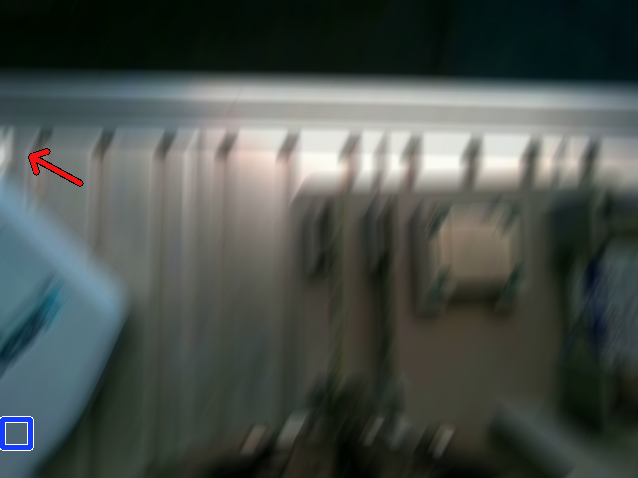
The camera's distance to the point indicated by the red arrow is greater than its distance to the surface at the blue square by 4.7 centimetres.
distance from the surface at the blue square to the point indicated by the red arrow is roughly 16.5 centimetres
